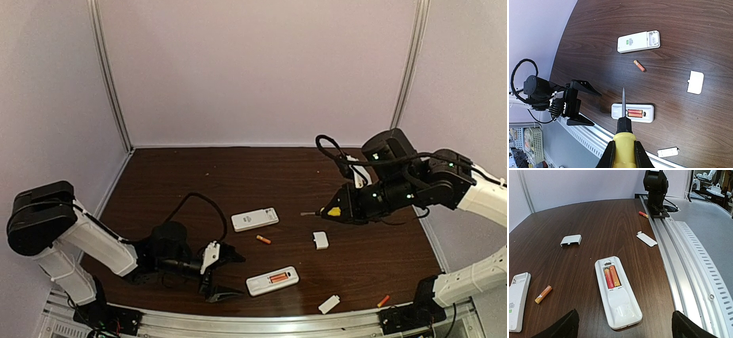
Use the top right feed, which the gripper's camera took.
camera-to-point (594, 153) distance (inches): 15.6
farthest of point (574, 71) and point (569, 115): point (574, 71)
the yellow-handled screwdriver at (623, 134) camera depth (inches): 3.3
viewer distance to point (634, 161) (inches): 2.5
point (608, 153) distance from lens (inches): 2.7
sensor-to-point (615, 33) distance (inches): 16.2
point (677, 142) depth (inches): 10.4
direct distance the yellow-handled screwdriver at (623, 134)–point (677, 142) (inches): 10.2
